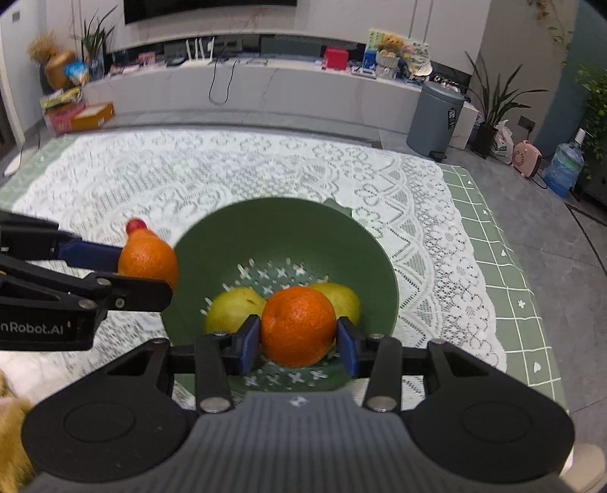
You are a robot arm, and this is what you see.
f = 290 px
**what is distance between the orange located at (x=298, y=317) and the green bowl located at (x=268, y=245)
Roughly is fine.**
That's roughly 20 cm.

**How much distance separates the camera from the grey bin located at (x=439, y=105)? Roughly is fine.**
Estimated at 120 cm.

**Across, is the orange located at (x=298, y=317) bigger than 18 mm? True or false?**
true

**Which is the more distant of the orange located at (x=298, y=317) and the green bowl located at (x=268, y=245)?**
The farther one is the green bowl.

